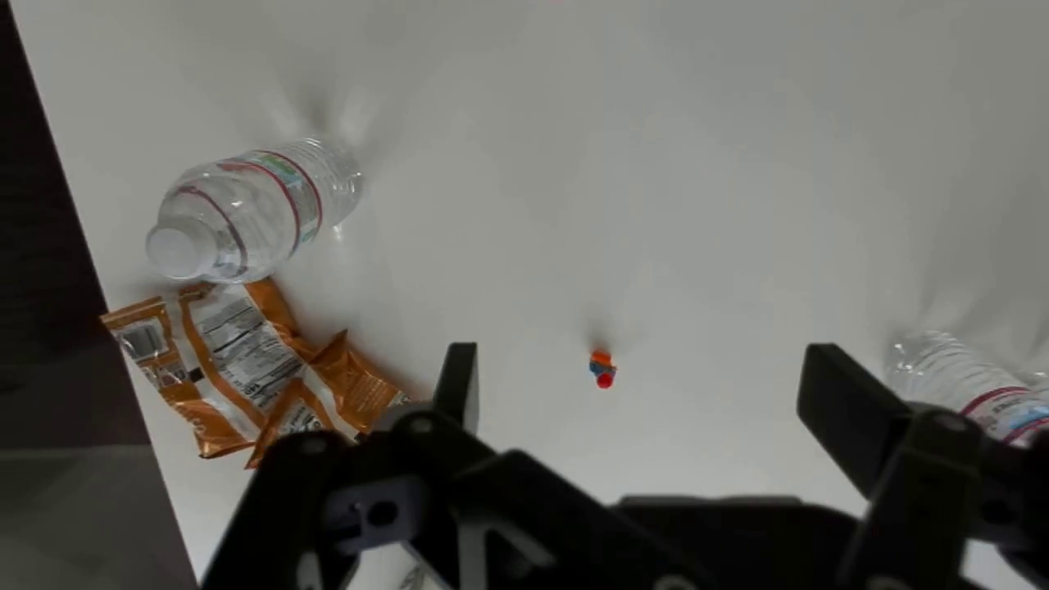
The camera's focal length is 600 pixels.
Q1. Say which is more distant from the camera: the small toy or the white cap.
A1. The small toy.

Q2. the orange bag at pixel (209, 338) how wide
A2. 11.8 cm.

Q3. How far is the white cap at pixel (180, 240) located from the small toy at pixel (602, 369)?
A3. 31.2 cm.

